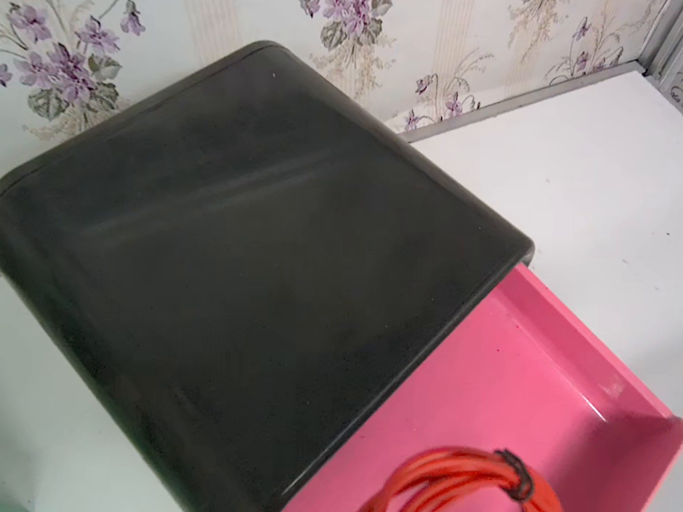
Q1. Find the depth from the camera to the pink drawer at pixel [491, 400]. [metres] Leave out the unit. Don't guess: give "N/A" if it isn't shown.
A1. 0.237

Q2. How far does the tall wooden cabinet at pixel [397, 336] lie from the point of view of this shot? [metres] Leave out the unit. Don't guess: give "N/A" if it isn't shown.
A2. N/A

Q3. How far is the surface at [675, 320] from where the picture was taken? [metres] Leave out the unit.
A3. 0.414

